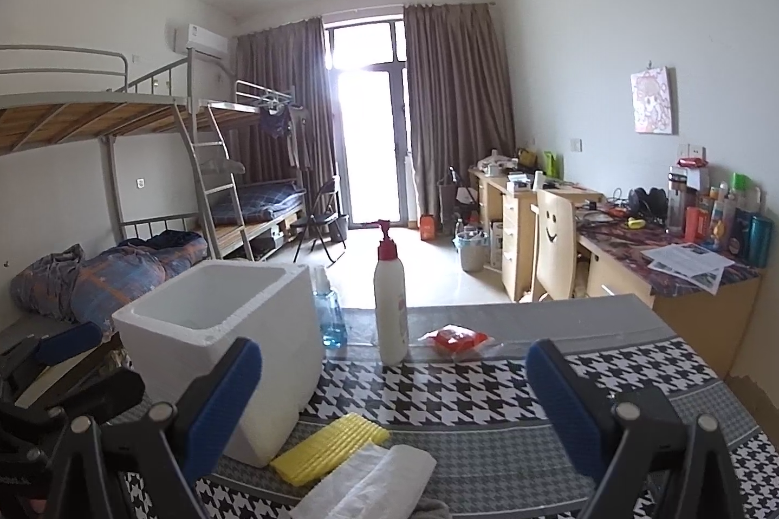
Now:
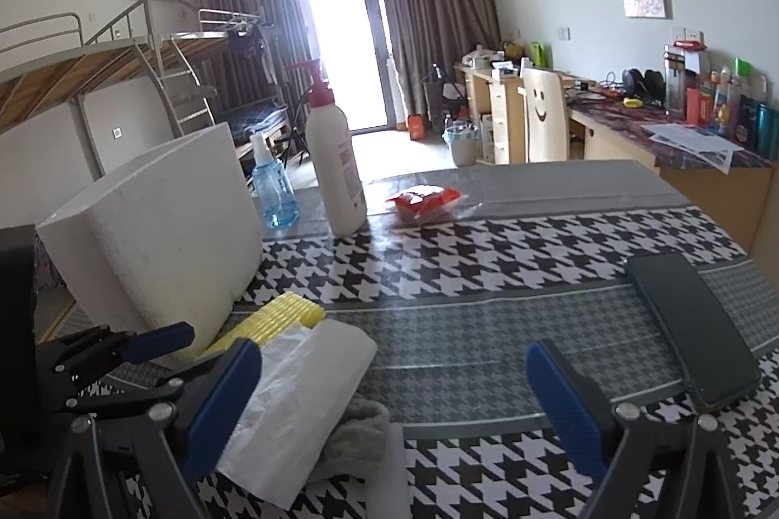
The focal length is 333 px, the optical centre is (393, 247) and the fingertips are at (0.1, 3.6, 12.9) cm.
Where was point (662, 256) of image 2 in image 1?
[643, 389]
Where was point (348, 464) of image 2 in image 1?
out of view
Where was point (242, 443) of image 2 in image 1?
out of view
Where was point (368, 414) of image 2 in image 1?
[432, 508]
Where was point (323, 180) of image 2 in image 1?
[382, 321]
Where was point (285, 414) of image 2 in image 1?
[381, 509]
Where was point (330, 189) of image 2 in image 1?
[387, 330]
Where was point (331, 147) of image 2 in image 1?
[392, 297]
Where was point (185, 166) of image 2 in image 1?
[281, 307]
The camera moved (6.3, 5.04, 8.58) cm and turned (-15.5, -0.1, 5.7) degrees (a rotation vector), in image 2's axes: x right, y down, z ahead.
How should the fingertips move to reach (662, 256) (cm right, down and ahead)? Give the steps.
Match in image 1: (643, 389)
Lens distortion: too large to triangulate
Depth by eye ≈ 23.2 cm
Right of the camera ≈ 24.8 cm
Down from the camera ≈ 0.8 cm
From the fingertips = (right, down, depth) - fingertips = (24.8, 0.8, 23.2) - (0.1, 3.6, 12.9) = (24.7, -2.8, 10.3) cm
If I closed now, would that point be between the fingertips? no
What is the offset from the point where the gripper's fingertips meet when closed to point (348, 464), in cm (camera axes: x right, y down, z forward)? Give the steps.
Match in image 1: out of view, so can't triangulate
Depth by eye ≈ 14.2 cm
Right of the camera ≈ -2.3 cm
Down from the camera ≈ 11.0 cm
From the fingertips = (right, down, depth) - fingertips = (-2.3, 11.0, 14.2) - (0.1, 3.6, 12.9) = (-2.4, 7.4, 1.3) cm
If I closed now, would that point be between the fingertips? no
